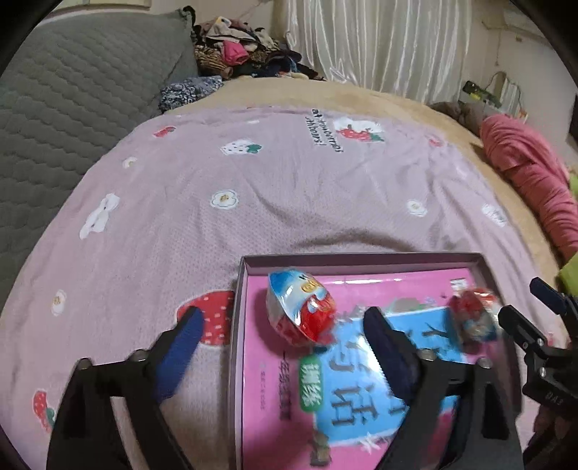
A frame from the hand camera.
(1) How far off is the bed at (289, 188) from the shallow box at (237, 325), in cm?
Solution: 19.4
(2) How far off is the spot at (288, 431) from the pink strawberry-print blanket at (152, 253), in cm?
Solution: 22.9
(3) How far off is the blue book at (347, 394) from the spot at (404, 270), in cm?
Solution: 14.5
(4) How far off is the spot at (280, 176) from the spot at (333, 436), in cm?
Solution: 31.7
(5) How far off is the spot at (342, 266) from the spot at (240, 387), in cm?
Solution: 14.6
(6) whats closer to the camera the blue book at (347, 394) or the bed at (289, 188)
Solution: blue book
